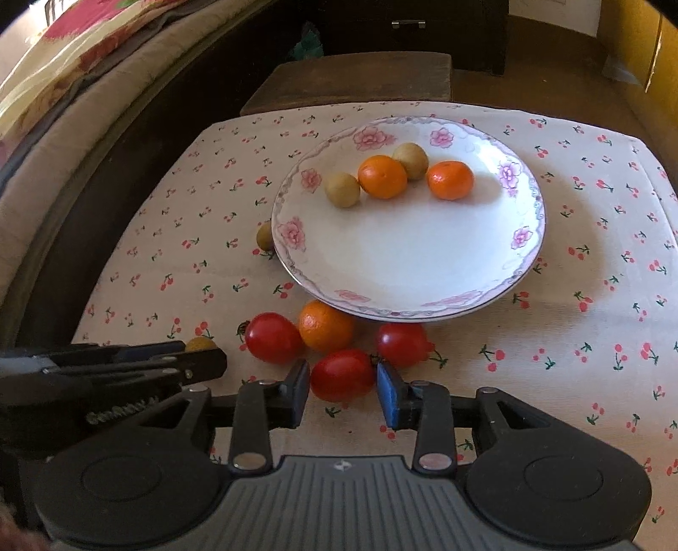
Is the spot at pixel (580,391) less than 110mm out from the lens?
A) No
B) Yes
A)
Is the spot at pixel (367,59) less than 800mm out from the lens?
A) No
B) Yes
B)
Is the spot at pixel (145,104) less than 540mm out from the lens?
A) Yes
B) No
A)
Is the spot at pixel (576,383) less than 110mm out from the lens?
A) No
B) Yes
A)
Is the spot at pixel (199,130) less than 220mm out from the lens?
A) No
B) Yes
A)
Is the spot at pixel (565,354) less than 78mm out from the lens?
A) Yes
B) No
B)
